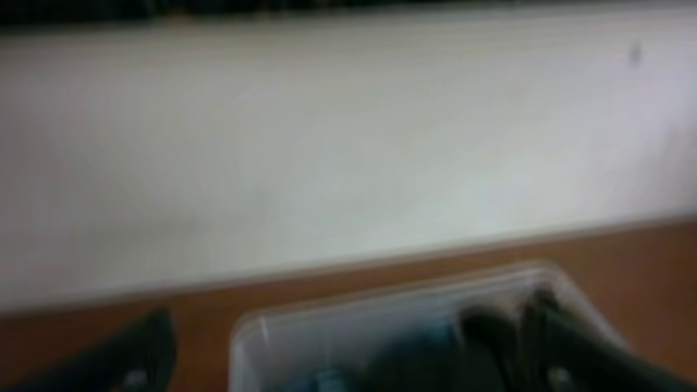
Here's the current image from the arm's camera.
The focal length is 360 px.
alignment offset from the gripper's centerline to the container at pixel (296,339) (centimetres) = 5.8 left, 24.8 down
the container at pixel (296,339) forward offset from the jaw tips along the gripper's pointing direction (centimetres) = 21.7
